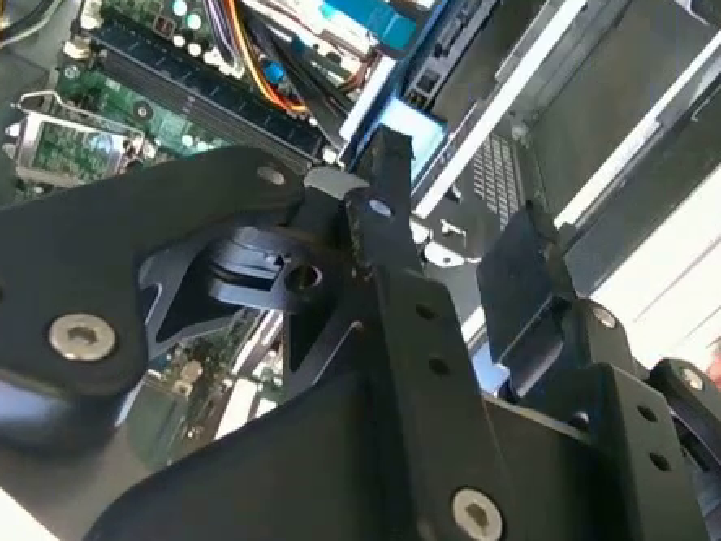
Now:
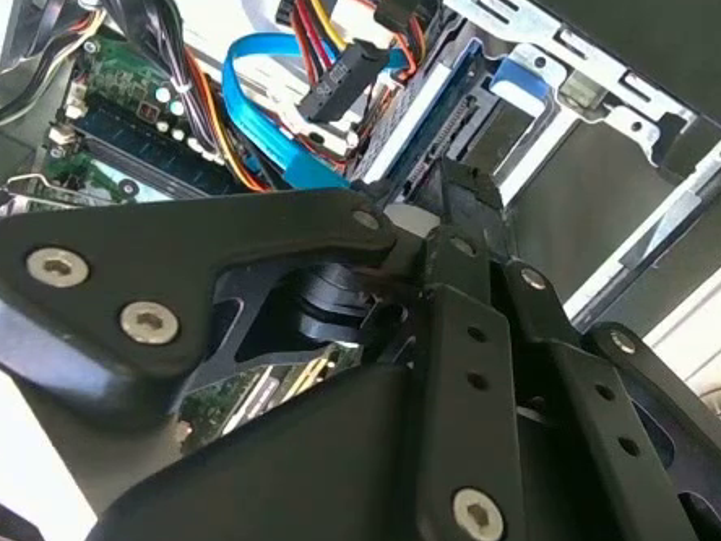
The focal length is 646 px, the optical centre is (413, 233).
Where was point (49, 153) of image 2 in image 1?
[63, 74]
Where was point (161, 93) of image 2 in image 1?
[178, 6]
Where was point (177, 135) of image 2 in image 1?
[194, 51]
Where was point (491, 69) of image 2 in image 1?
out of view
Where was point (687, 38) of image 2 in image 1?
out of view
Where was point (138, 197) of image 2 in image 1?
[152, 121]
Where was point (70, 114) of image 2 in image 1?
[86, 25]
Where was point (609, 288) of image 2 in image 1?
[644, 152]
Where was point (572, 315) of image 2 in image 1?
[606, 183]
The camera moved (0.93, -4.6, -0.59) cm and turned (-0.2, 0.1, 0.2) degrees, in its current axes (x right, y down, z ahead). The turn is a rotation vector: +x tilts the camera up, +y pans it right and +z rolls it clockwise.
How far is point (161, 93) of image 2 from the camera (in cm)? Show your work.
Same point in image 1: (178, 6)
Lens distortion: small
Without the rotation = (178, 6) rotated by (0.2, -0.1, -0.2) degrees = (176, 4)
Disparity in y = 4 − 93 = -89 px
Pixels from centre = 4 − 233 = -229 px
Depth = (focal length × move down − pixels from centre × move ahead) / disparity = (646 × (-4.6) − (-229) × (-0.59)) / (-89) = (-2971.6 − 135.11) / (-89) = -3106.71 / (-89) = 34.9 cm
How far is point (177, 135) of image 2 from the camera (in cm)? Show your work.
Same point in image 1: (194, 51)
Lens distortion: small
Without the rotation = (194, 51) rotated by (0.2, -0.1, -0.2) degrees = (192, 49)
Disparity in y = 49 − 135 = -86 px
Pixels from centre = 49 − 233 = -184 px
Depth = (focal length × move down − pixels from centre × move ahead) / disparity = (646 × (-4.6) − (-184) × (-0.59)) / (-86) = (-2971.6 − 108.56) / (-86) = -3080.16 / (-86) = 35.8 cm
